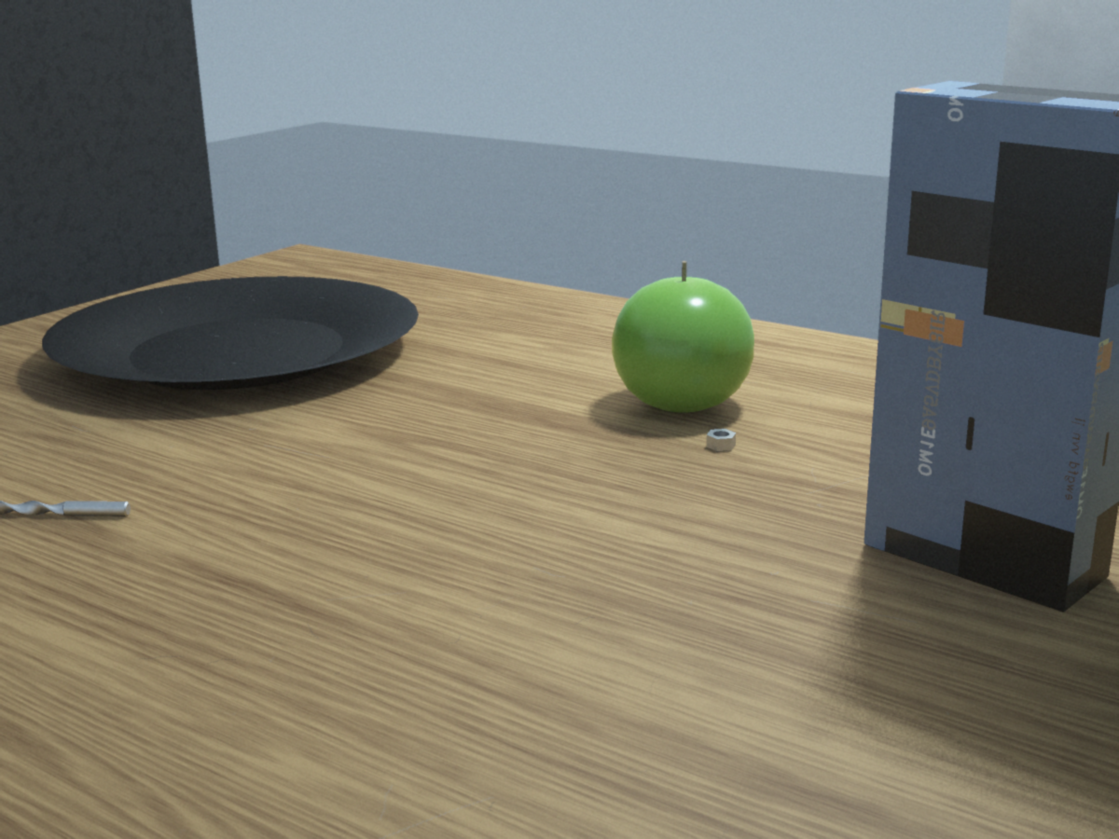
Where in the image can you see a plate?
(230, 331)

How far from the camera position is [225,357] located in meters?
0.809

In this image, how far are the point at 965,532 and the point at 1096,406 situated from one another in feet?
0.245

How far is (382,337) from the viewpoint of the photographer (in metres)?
0.803

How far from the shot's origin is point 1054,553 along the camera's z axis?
50.6 centimetres

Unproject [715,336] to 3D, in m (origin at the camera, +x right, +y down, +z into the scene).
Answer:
(0.078, -0.042, 0.682)

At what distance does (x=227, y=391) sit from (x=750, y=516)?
32.2cm

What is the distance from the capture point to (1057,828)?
1.288 ft

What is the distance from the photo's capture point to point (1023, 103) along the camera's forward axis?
470 millimetres

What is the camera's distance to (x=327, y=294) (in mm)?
899

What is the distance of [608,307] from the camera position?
2.993 ft

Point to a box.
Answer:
[1000, 339]

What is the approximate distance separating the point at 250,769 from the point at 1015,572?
0.958 feet

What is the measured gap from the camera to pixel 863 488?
0.622m

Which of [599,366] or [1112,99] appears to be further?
[599,366]

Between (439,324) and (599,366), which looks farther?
(439,324)

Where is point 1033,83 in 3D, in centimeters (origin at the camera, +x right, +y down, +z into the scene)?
(60.8, -43.1, 174.3)

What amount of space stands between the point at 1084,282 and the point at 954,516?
109mm

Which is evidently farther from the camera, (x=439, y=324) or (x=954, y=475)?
(x=439, y=324)
